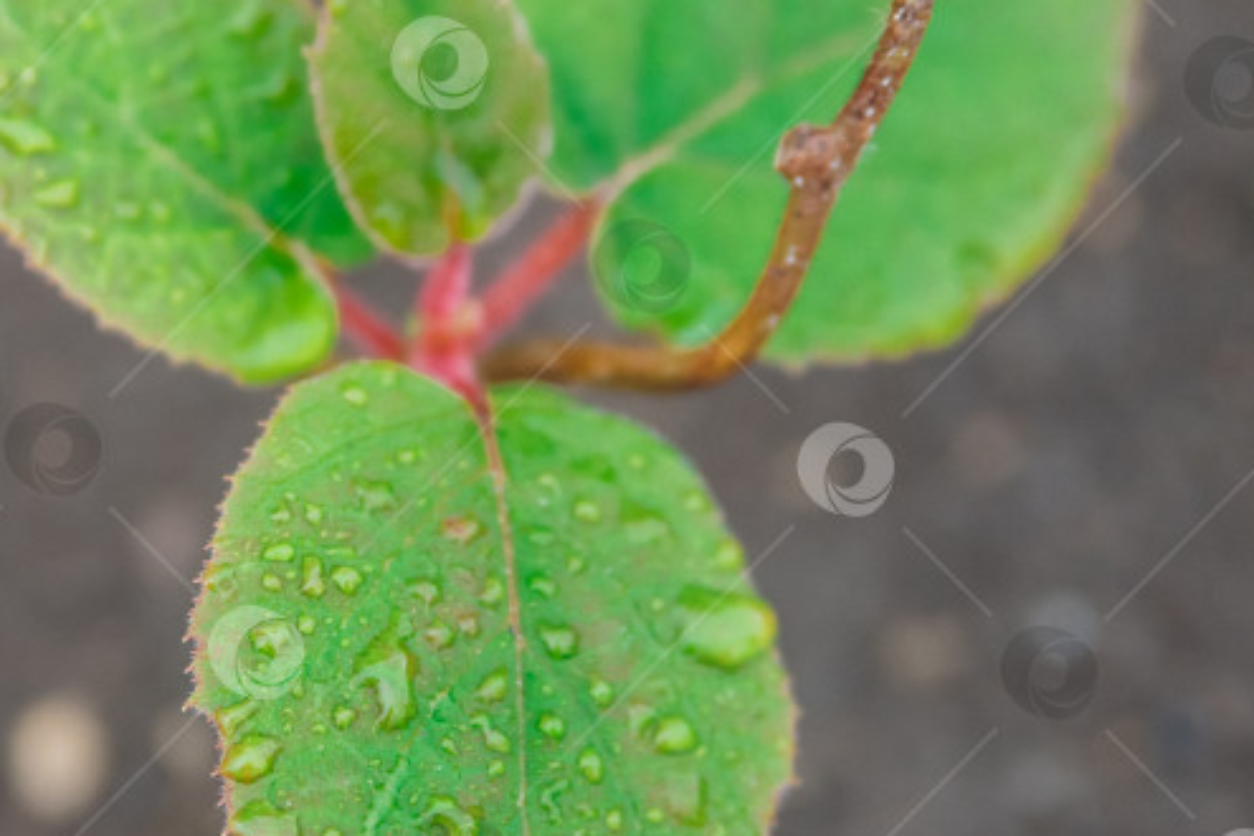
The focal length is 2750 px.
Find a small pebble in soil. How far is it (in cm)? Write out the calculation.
Pixel: (57, 758)
Edges: (49, 822), (67, 695)
Apparent size = √((67 − 49)² + (822 − 695)²) = 128 px
True size ≈ 1.4 cm
Depth = focal length × true size ÷ apparent size = 2750 × 1.4 ÷ 128 = 30.1 cm
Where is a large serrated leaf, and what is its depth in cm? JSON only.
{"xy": [490, 758], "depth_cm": 21.1}
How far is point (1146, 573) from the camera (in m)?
0.30
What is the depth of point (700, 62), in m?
0.25
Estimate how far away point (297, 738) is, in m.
0.21
